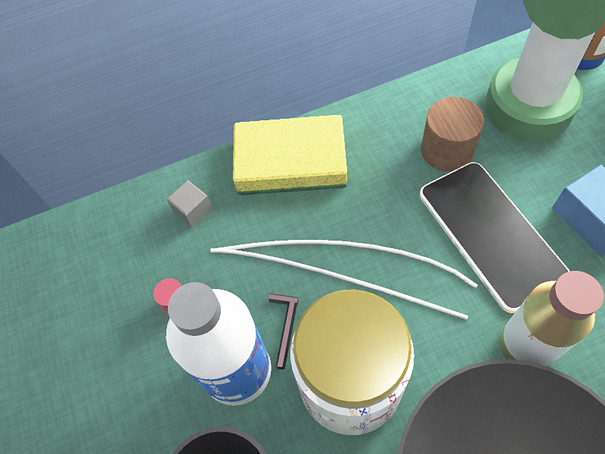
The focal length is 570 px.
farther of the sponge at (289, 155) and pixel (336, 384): The sponge at (289, 155)
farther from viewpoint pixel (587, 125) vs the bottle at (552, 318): Pixel (587, 125)
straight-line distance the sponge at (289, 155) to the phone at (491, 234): 202mm
